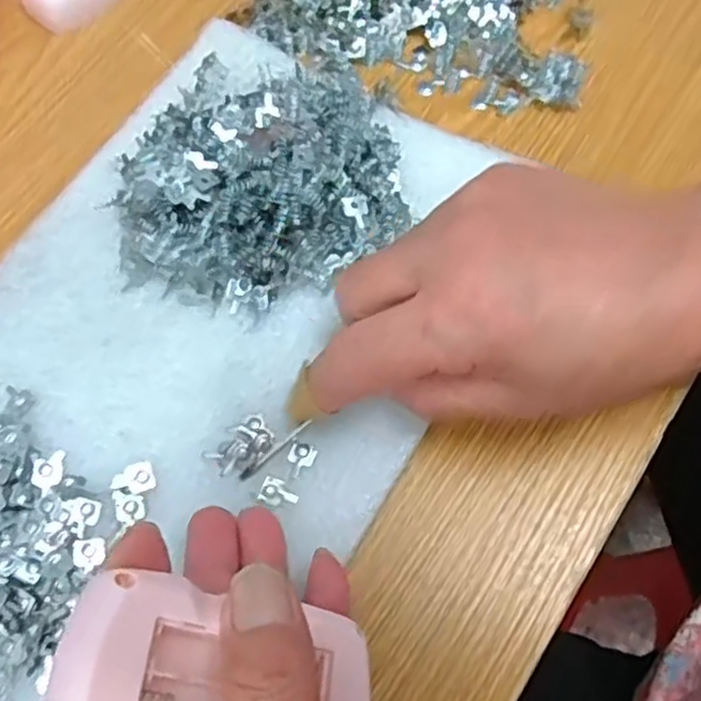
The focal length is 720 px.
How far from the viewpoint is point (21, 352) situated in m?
0.289

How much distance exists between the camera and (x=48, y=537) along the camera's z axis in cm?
25.5

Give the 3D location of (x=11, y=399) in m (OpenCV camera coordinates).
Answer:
(-0.132, 0.019, 0.280)

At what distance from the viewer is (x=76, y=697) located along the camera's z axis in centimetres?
16.2

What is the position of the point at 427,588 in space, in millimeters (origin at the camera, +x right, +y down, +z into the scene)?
(28, 86, 259)

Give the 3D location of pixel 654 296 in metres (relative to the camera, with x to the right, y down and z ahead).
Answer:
(0.091, -0.016, 0.218)

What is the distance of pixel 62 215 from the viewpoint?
31.4cm

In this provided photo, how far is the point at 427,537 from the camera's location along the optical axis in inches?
10.46

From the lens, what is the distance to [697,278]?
0.718ft

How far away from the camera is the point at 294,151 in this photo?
293 millimetres

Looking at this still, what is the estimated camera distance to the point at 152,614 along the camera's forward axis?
0.176 metres

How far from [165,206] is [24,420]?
0.331ft

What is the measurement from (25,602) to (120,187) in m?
0.171

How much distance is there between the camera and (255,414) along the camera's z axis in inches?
10.94

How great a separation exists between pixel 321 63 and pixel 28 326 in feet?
0.607

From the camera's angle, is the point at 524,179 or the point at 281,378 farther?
the point at 281,378

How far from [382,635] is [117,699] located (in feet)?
0.365

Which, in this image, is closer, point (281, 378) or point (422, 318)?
point (422, 318)

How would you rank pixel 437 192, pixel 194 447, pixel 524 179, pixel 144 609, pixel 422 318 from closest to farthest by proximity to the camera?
1. pixel 144 609
2. pixel 422 318
3. pixel 524 179
4. pixel 194 447
5. pixel 437 192

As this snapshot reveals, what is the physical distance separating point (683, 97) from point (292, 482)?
0.267 m

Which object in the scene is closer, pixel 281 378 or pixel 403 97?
pixel 281 378

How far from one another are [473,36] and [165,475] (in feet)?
0.841

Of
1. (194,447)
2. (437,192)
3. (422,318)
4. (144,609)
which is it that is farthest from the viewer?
(437,192)
